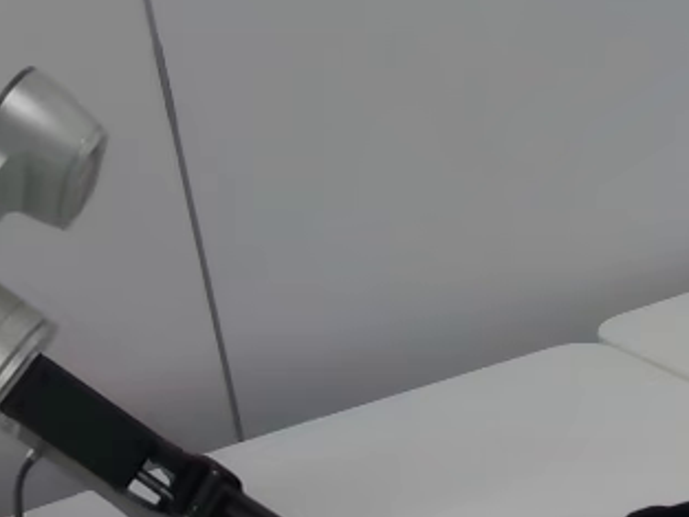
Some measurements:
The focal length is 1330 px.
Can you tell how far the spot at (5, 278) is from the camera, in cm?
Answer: That's 76.5 cm.
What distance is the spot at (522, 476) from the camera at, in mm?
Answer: Its depth is about 641 mm.
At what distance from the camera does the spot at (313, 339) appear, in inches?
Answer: It's about 32.5 in away.
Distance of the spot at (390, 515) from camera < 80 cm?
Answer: Yes
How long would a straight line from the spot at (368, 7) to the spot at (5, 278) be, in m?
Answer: Approximately 0.264 m.
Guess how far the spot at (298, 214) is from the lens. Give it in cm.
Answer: Roughly 80.5 cm from the viewpoint.
